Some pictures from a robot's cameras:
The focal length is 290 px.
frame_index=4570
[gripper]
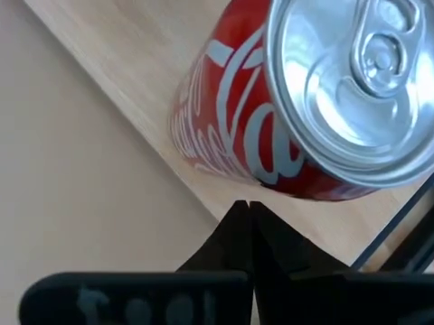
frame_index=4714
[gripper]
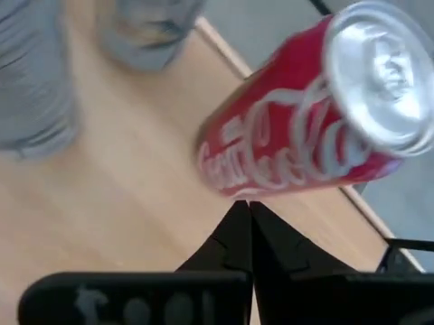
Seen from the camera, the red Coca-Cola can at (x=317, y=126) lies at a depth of 9.2 centimeters.
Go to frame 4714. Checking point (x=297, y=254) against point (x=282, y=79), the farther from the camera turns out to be point (x=282, y=79).
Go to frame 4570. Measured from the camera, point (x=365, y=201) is 21.1 centimeters away.
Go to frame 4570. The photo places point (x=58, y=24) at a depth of 15.5 centimeters.
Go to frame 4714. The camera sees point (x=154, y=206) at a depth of 17.7 centimeters.
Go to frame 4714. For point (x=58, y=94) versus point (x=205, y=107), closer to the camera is point (x=58, y=94).
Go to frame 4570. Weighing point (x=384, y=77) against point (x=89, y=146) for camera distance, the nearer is point (x=384, y=77).
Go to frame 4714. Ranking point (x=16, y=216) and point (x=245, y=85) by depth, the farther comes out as point (x=16, y=216).
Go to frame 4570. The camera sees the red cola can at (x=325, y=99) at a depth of 5.9 centimeters.
